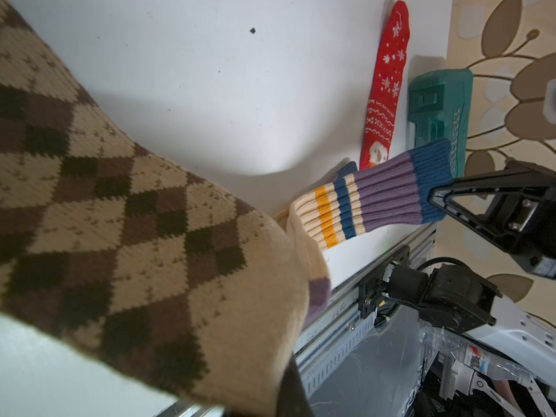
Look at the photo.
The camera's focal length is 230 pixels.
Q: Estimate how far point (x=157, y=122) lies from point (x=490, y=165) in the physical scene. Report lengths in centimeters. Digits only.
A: 70.9
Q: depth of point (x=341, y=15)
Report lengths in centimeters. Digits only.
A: 27.0
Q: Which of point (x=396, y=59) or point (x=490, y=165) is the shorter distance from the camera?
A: point (x=396, y=59)
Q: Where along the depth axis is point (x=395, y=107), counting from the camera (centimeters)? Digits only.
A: 38.4
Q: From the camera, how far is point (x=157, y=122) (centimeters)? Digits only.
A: 15.9
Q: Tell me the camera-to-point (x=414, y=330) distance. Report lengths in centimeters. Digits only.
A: 66.6
